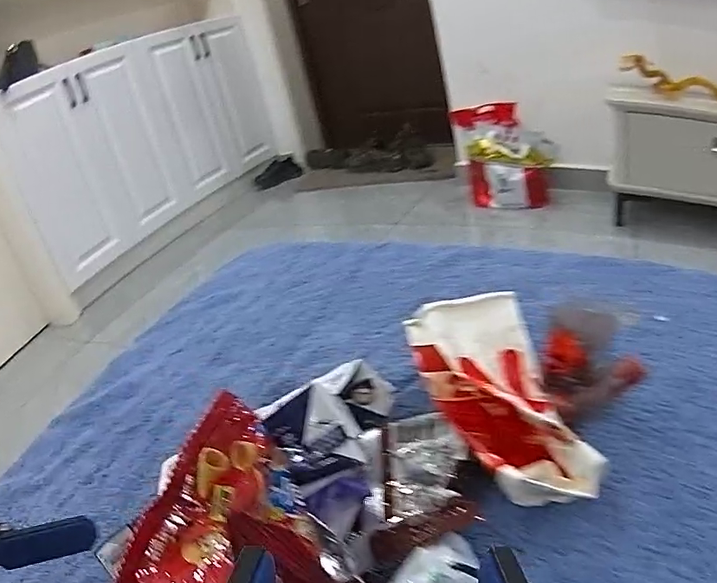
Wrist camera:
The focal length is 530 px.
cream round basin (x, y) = Cream round basin not visible
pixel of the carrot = No carrot in view
measured depth of the blurred red wrapper at [582, 355] (mm) = 239
